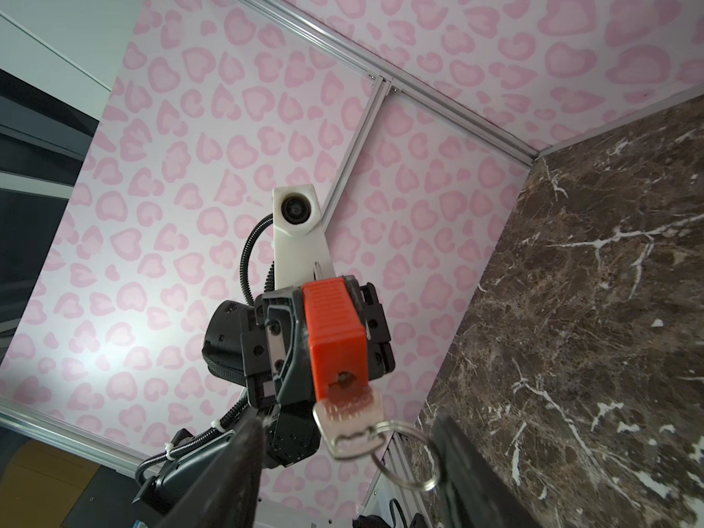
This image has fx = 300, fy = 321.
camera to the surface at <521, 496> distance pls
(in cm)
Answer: About 39.2 centimetres.
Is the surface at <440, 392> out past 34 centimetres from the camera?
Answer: Yes.
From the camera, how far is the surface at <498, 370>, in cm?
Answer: About 52.4 centimetres.
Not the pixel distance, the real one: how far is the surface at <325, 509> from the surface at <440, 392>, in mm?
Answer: About 438 millimetres.
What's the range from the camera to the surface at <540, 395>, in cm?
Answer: About 42.6 centimetres.
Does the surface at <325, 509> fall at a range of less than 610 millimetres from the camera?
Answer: No.
